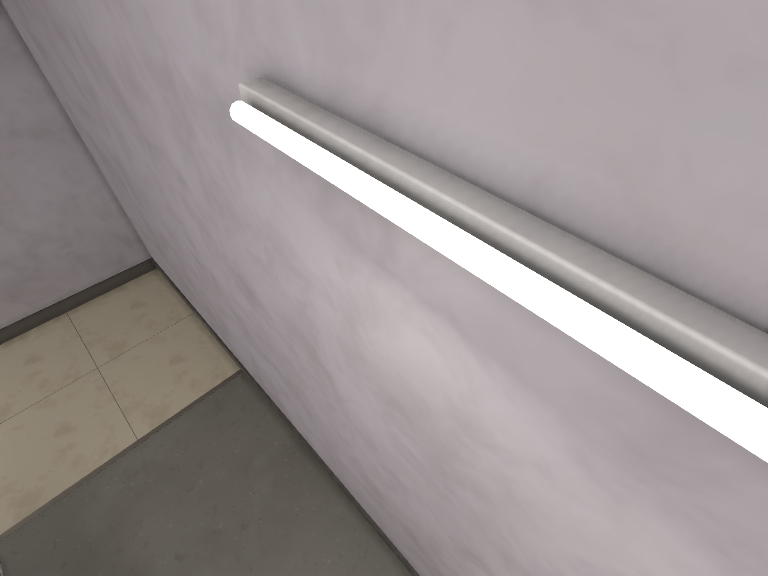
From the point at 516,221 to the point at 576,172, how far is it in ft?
0.173

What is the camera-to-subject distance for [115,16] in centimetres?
75.4

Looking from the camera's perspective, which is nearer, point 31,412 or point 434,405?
point 434,405

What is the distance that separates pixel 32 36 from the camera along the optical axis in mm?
1582

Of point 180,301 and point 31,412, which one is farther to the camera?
point 180,301

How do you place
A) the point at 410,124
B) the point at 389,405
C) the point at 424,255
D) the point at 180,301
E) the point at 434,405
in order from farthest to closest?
the point at 180,301 → the point at 389,405 → the point at 434,405 → the point at 424,255 → the point at 410,124

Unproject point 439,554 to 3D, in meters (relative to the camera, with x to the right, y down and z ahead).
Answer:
(0.168, 0.808, 1.154)

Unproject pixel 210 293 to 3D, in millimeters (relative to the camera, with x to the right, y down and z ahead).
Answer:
(-788, 25, 1730)

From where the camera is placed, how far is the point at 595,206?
26.6 cm

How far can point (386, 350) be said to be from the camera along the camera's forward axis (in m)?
0.650

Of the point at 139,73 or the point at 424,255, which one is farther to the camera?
the point at 139,73

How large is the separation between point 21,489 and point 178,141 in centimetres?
213.5

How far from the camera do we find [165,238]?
1.850m

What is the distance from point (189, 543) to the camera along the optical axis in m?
1.756

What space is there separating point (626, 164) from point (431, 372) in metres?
0.401

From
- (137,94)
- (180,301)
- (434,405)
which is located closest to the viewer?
(434,405)

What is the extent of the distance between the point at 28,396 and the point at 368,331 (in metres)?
2.622

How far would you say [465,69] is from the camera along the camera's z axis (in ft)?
0.926

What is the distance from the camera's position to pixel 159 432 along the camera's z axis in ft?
6.865

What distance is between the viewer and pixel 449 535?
96.6 cm

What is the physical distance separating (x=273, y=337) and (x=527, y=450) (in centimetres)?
93.6

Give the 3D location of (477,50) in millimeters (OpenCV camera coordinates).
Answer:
(66, -167, 268)

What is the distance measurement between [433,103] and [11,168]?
2.696 meters
